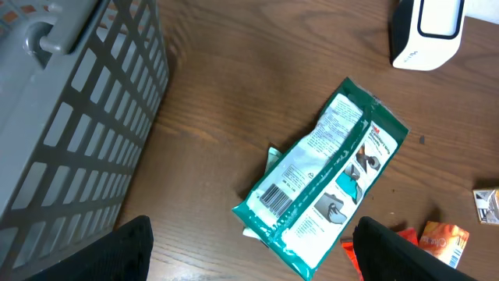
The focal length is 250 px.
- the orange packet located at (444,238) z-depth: 13.8 inches
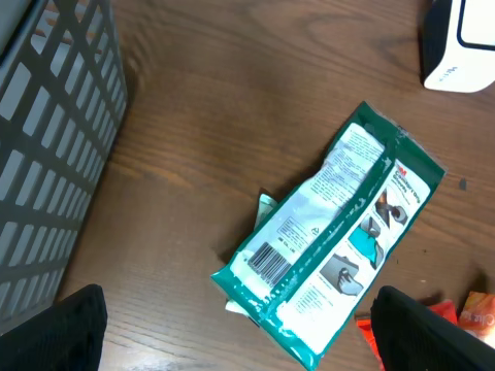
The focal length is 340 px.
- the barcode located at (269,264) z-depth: 13.3 inches
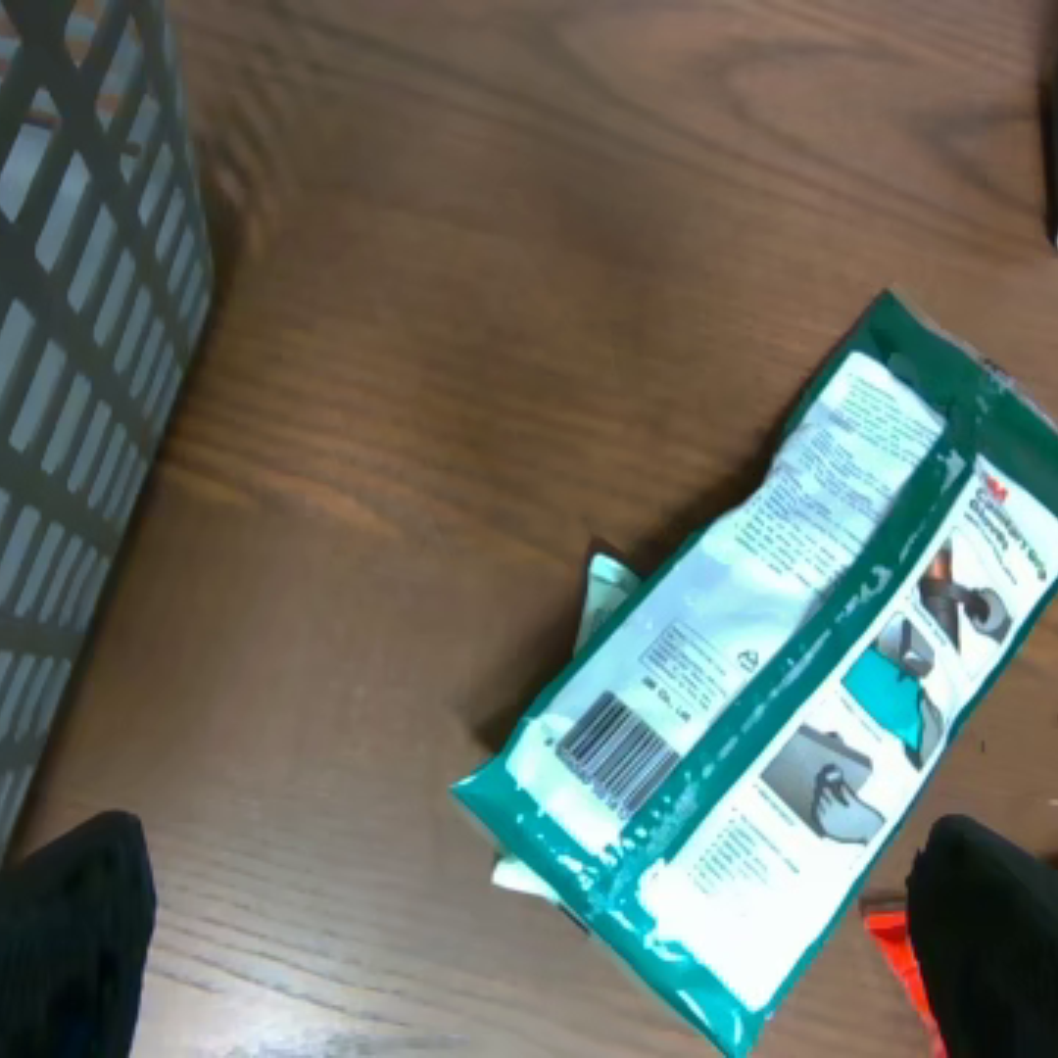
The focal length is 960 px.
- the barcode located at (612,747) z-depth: 13.3 inches
